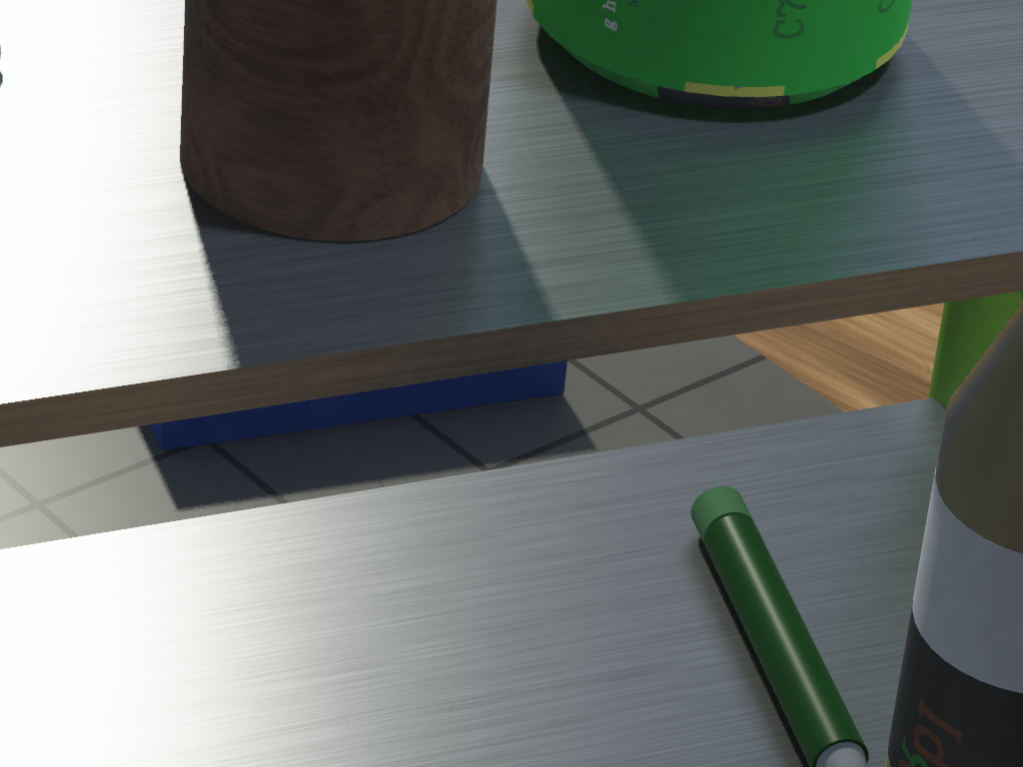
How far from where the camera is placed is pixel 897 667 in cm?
87.4

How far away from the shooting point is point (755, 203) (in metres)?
0.68

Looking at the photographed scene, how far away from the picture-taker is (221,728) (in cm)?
83.7

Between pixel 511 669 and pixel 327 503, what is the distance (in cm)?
7.4

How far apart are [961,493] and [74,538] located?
9.02 inches

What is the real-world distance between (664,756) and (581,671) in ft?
0.11

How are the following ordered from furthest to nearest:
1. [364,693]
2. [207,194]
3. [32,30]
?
1. [364,693]
2. [32,30]
3. [207,194]

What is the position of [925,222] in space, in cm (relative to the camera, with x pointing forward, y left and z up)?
(67.9, -7.4, 2.9)

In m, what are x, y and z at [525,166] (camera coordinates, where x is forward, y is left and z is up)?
(0.685, -0.003, 0.039)

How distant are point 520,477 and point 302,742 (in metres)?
0.12

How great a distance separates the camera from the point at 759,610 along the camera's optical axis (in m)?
0.87

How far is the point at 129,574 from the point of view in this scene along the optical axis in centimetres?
88.0

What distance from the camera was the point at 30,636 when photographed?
2.817 ft

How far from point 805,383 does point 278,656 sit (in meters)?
0.19

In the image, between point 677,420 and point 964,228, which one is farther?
point 677,420

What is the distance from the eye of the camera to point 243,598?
87.6 centimetres

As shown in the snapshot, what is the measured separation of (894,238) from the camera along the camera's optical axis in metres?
0.67

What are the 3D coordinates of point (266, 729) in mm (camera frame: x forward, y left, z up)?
(838, 54, -76)

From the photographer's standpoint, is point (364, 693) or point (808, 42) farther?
point (364, 693)

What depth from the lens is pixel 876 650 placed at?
2.883 feet

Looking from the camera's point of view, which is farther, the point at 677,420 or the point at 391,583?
the point at 677,420

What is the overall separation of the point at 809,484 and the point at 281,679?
15.4cm

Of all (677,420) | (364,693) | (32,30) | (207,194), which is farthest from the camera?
(677,420)
